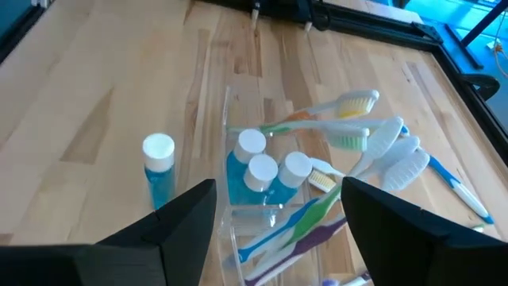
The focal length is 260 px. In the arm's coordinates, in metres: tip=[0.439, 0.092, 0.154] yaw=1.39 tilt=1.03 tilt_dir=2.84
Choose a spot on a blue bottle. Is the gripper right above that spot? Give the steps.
Blue bottle: pixel (251, 143)
Spot straight below the gripper: (246, 253)
Offset right in the picture ≈ -0.005 m
Offset up in the picture ≈ 0.069 m
Picture right, in the arm's axes = (cos(yaw), sin(yaw)) = (cos(1.39), sin(1.39)) = (0.180, 0.984)
Picture up, in the arm's axes = (-sin(yaw), cos(yaw)) = (-0.984, 0.180)
Move = offset right × picture right + offset up × picture up = -0.005 × (0.180, 0.984) + 0.069 × (-0.984, 0.180) = (-0.069, 0.008) m
New position = tip + move = (0.439, 0.092) + (-0.069, 0.008) = (0.370, 0.100) m
Distance to move = √((-0.069)² + 0.008²) = 0.069 m
Lined up (within 0.02 m)? 0.069 ≥ 0.02, so no
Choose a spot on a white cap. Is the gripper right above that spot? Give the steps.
White cap: pixel (157, 143)
Spot straight below the gripper: (246, 253)
Offset right in the picture ≈ -0.073 m
Offset up in the picture ≈ 0.061 m
Picture right, in the arm's axes = (cos(yaw), sin(yaw)) = (cos(1.39), sin(1.39)) = (0.180, 0.984)
Picture up, in the arm's axes = (-sin(yaw), cos(yaw)) = (-0.984, 0.180)
Move = offset right × picture right + offset up × picture up = -0.073 × (0.180, 0.984) + 0.061 × (-0.984, 0.180) = (-0.073, -0.061) m
New position = tip + move = (0.439, 0.092) + (-0.073, -0.061) = (0.366, 0.031) m
Distance to move = √((-0.073)² + (-0.061)²) = 0.095 m
Lined up (within 0.02 m)? 0.095 ≥ 0.02, so no
